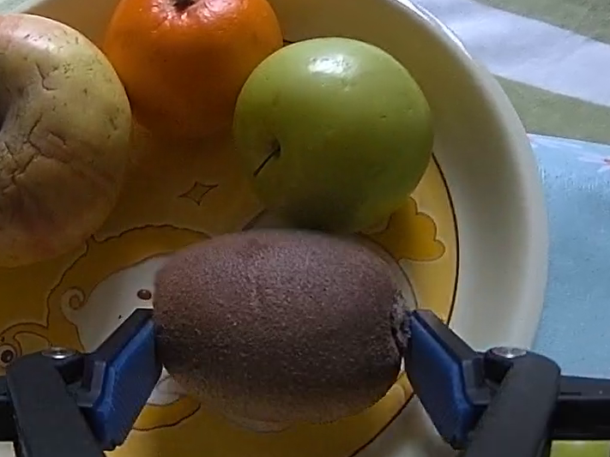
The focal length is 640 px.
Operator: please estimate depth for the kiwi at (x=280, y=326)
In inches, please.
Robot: About 4.8 inches.
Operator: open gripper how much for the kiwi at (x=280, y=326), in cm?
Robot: About 5.2 centimeters, judging by the image.
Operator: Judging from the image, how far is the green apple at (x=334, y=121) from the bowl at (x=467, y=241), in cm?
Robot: ~5.7 centimeters
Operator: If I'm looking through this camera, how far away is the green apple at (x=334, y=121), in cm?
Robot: 16.2 centimeters, roughly.
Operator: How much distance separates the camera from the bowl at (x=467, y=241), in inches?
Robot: 7.2 inches.
